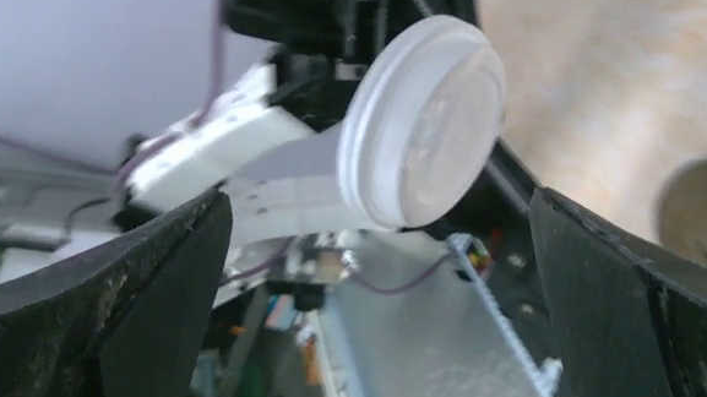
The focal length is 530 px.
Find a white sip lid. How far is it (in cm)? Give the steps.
Location: (422, 130)
Edge pixels: (374, 224), (469, 25)
Span in pixels = √((469 − 374)² + (224 − 25)²) = 221 px
Real span ≈ 8.4 cm
Depth = focal length × real span ÷ span in pixels = 530 × 8.4 ÷ 221 = 20.1 cm
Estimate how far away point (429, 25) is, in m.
0.20
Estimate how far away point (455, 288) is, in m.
0.71
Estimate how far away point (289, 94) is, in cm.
41.1
